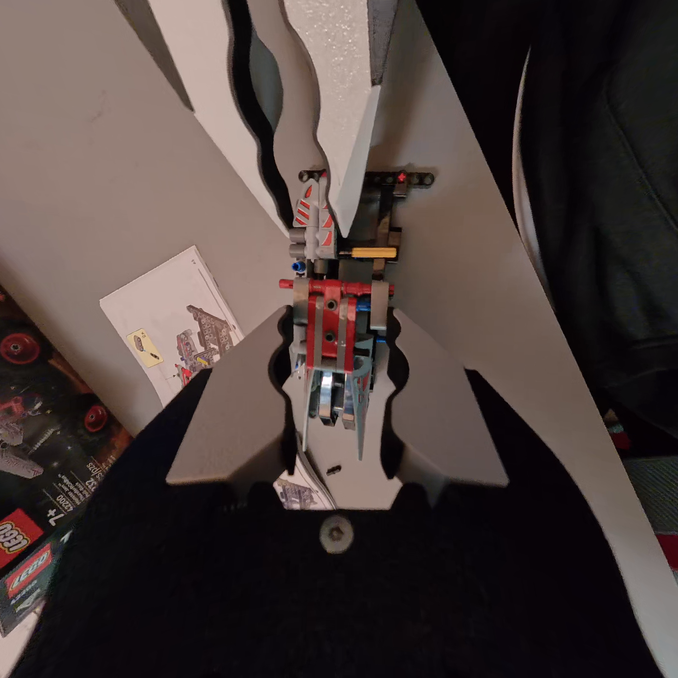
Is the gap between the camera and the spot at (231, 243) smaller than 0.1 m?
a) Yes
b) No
b) No

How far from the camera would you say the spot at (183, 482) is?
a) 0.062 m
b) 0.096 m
a) 0.062 m

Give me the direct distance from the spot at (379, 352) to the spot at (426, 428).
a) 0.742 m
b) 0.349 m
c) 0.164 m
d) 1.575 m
c) 0.164 m

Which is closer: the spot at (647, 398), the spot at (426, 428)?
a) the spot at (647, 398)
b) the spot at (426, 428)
b) the spot at (426, 428)

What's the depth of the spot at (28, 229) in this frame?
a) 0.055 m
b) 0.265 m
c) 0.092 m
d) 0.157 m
b) 0.265 m

